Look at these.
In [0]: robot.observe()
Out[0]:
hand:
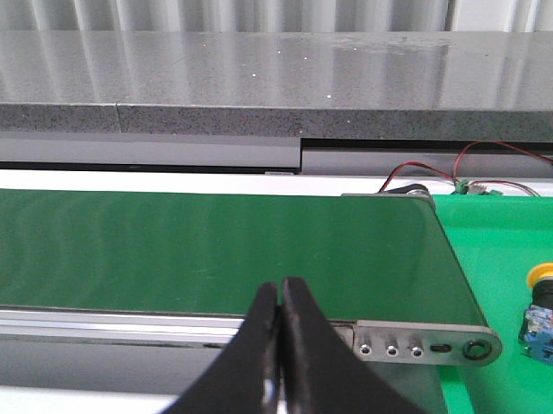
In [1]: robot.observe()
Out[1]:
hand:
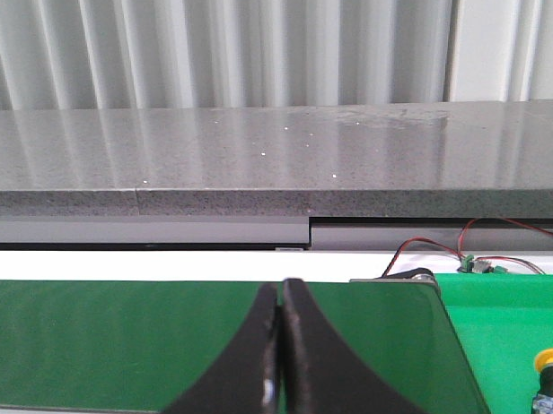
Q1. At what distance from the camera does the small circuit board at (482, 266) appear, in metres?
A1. 0.529

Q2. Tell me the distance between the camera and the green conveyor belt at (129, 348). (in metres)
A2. 0.336

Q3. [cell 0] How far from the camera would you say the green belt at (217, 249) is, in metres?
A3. 0.320

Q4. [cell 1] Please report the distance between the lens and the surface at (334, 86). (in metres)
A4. 0.988

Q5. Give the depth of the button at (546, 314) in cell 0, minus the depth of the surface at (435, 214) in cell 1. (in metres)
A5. -0.238

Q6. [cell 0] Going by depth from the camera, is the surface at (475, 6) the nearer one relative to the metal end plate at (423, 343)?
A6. nope

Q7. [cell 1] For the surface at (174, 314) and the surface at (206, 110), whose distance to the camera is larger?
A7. surface at (206, 110)

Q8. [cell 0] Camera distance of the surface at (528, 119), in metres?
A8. 0.503

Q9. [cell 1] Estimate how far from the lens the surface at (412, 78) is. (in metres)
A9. 1.001

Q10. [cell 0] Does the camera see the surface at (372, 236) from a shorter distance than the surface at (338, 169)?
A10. yep

